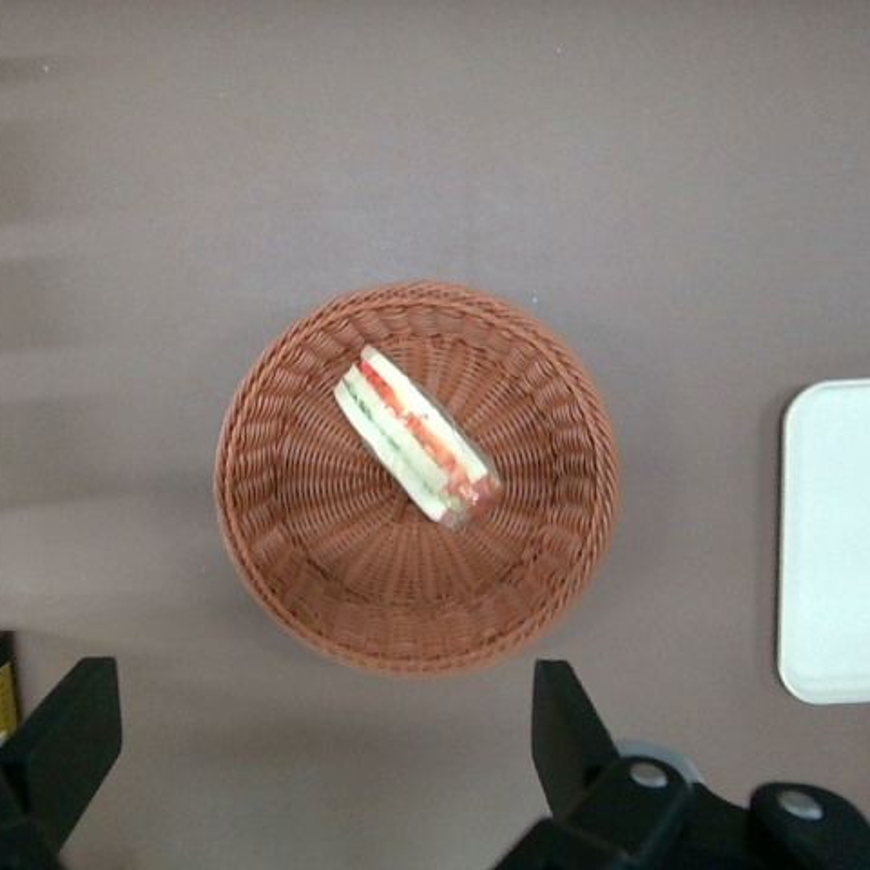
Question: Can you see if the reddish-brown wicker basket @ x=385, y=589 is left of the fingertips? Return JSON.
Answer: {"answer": false}

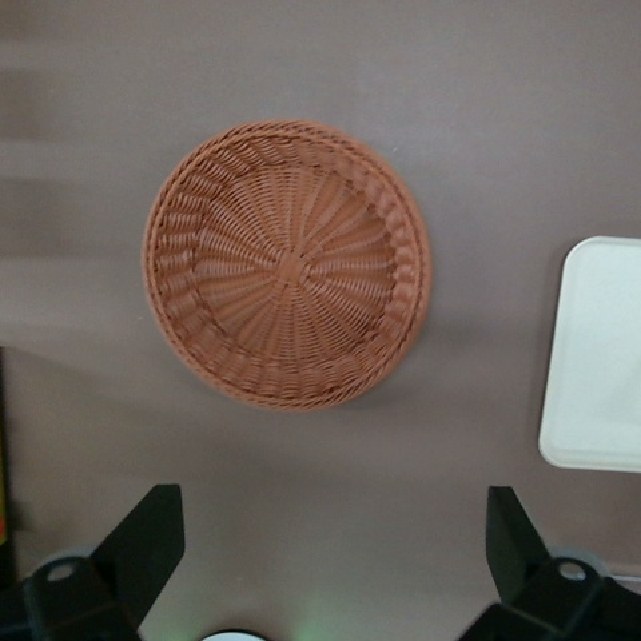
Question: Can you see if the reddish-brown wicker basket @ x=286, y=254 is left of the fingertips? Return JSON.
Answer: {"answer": true}

